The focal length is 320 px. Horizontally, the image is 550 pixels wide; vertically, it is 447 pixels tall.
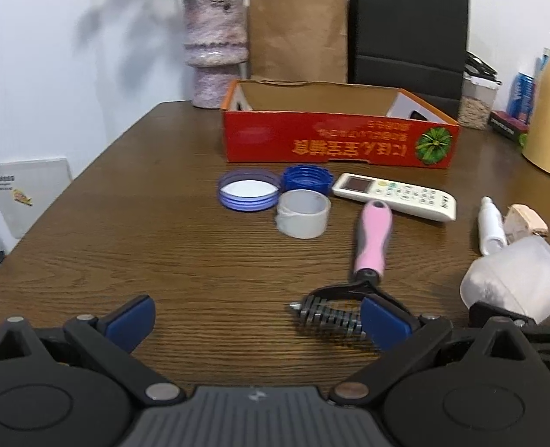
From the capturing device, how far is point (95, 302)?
21.2cm

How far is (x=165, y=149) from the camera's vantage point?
1.449 feet

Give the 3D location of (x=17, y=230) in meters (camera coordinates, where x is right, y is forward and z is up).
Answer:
(-0.988, 0.948, -0.032)

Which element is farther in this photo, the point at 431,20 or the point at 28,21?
the point at 28,21

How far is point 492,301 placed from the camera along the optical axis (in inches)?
6.52

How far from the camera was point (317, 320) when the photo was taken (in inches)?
7.51

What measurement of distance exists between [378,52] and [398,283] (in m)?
0.50

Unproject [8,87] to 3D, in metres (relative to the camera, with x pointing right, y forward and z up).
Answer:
(-0.790, 0.651, 0.408)

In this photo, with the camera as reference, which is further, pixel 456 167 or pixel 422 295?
pixel 456 167

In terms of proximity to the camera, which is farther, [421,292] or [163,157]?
[163,157]

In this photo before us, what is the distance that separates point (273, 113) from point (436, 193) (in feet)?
0.67

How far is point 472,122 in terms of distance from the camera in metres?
0.62

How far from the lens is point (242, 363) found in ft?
0.60

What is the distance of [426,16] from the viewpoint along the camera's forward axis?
494 millimetres

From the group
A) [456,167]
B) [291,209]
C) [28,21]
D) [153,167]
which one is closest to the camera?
[291,209]

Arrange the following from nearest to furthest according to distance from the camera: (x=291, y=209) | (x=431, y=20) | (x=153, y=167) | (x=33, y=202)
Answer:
(x=291, y=209) < (x=153, y=167) < (x=431, y=20) < (x=33, y=202)

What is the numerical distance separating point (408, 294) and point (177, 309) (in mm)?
172

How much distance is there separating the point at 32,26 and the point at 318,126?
0.83m

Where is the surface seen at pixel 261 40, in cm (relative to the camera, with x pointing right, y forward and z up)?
(-2.5, 59.5, 38.0)

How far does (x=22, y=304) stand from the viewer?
199 millimetres

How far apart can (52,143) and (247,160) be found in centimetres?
74.1

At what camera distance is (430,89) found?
1.889 ft

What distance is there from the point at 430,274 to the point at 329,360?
0.12m
